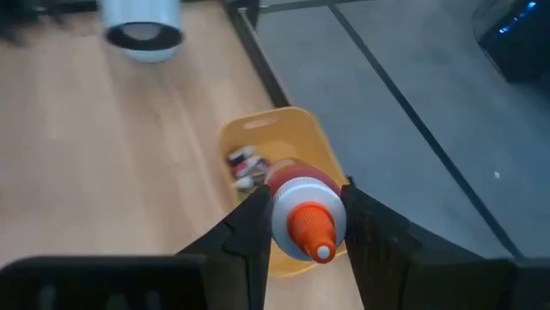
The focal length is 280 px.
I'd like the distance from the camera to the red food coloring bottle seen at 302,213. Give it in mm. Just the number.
90
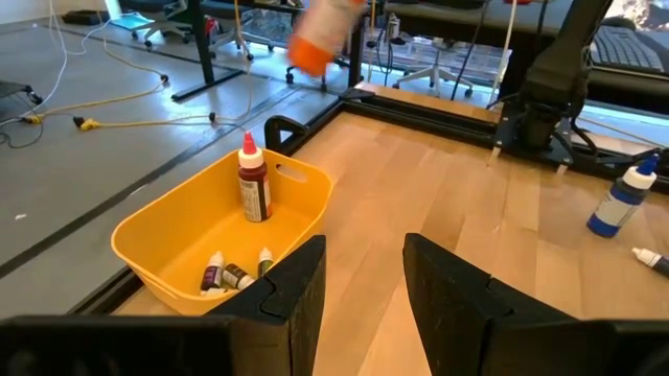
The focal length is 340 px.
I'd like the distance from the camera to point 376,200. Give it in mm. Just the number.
485
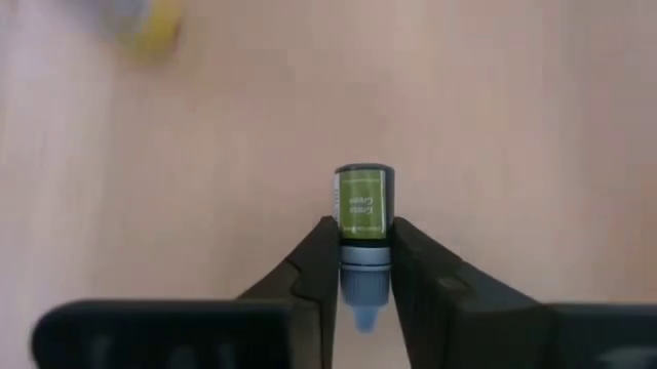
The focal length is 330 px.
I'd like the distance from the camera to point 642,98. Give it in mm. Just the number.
144
